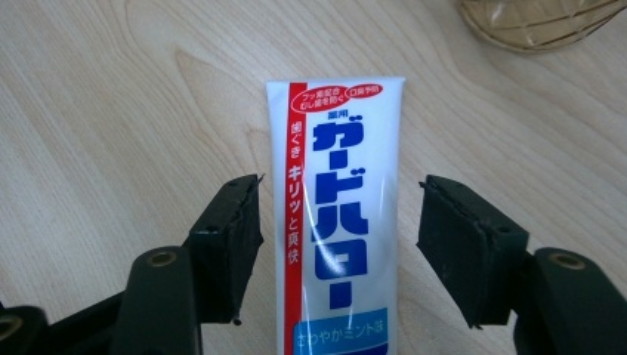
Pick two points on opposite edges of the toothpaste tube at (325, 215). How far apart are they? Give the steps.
True size: about 4.3 cm
Edge pixels: (275, 217), (394, 214)
Apparent size = sqrt((394 - 275)^2 + (217 - 214)^2) = 119 px
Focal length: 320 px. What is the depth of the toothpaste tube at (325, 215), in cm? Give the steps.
Depth = focal length * true size / apparent size = 320 * 4.3 / 119 = 11.6 cm
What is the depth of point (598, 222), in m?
0.14
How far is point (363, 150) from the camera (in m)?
0.12
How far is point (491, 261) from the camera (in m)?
0.07
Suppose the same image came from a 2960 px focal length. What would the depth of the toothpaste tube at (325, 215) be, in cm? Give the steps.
Depth = focal length * true size / apparent size = 2960 * 4.3 / 119 = 107.0 cm
